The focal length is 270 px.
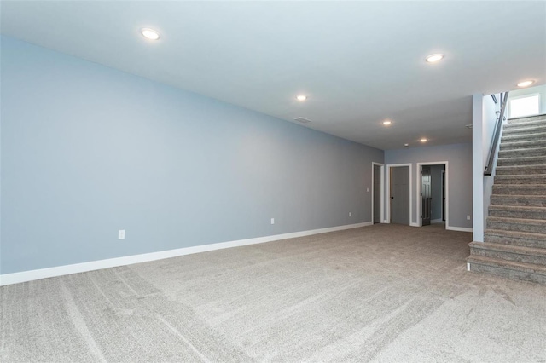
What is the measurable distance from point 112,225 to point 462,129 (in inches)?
292

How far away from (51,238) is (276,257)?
2887 mm

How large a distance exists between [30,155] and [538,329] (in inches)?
200

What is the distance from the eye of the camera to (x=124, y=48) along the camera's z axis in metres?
3.11

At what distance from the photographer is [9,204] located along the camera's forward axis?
9.60 ft

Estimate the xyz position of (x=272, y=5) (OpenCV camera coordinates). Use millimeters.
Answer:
(-4, -1502, 2330)

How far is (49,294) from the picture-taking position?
264 cm

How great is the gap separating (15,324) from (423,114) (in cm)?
636

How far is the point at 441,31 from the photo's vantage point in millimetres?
2654

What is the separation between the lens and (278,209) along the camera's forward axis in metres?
5.82

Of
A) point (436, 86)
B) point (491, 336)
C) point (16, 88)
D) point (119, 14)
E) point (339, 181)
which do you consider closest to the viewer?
point (491, 336)

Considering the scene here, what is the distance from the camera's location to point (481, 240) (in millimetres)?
4004

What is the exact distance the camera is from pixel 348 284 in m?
3.07

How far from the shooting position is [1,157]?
2.90 meters

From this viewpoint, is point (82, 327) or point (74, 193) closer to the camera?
point (82, 327)

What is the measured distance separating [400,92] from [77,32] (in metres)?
4.27

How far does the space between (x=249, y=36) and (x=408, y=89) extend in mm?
2661

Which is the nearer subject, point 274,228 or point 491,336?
point 491,336

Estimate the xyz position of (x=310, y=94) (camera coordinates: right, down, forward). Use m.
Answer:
(0.61, -1.41, 4.41)

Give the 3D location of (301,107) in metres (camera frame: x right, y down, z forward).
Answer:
(0.54, -1.38, 5.12)

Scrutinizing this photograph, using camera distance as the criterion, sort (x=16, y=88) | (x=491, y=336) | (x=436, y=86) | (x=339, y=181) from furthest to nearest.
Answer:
(x=339, y=181)
(x=436, y=86)
(x=16, y=88)
(x=491, y=336)

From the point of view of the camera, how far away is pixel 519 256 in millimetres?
3551

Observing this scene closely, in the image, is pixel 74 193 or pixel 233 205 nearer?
pixel 74 193
